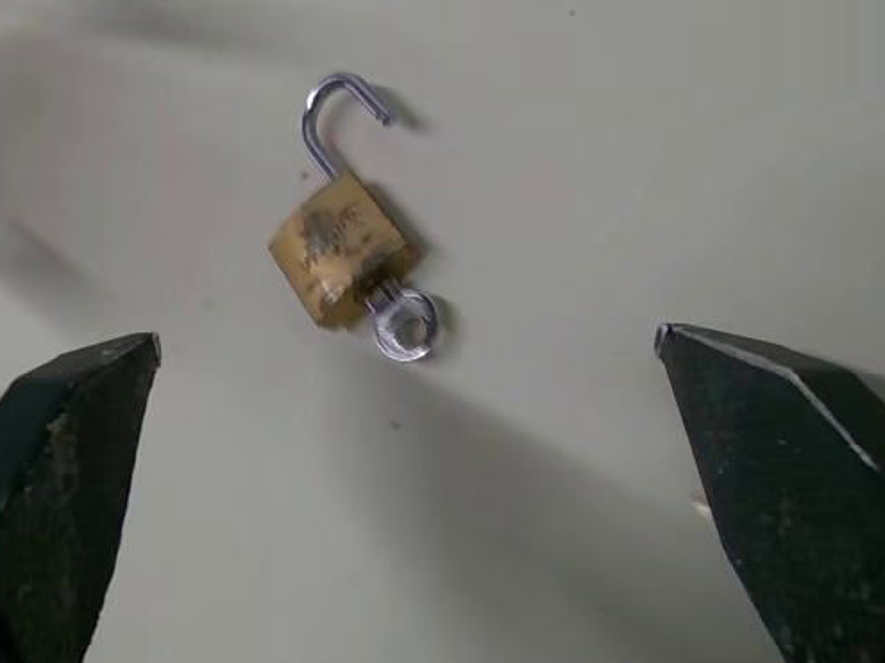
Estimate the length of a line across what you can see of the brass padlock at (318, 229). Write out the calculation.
Actual size ≈ 2.3 cm
Edges: (271, 241), (386, 214)
Apparent size = sqrt((386 - 271)^2 + (241 - 214)^2) = 118 px
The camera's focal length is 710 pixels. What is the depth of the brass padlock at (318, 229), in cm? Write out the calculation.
Depth = focal length * actual size / apparent size = 710 * 2.3 / 118 = 13.8 cm
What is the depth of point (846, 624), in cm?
6.5
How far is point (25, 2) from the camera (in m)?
0.24
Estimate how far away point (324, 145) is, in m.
0.15
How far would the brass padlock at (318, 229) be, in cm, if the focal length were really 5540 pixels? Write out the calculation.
Depth = focal length * actual size / apparent size = 5540 * 2.3 / 118 = 108.0 cm
